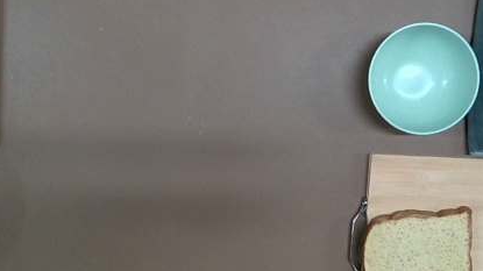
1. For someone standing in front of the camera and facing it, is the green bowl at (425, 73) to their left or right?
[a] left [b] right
[a] left
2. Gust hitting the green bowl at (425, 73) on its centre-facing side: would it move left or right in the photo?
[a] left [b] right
[b] right
